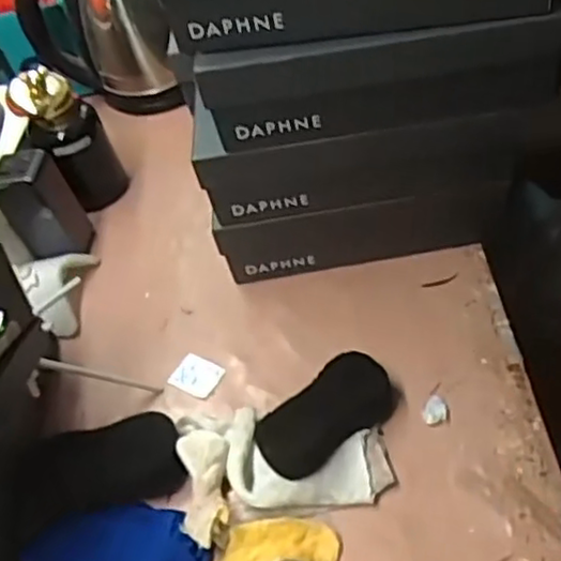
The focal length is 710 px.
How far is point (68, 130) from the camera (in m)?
0.761
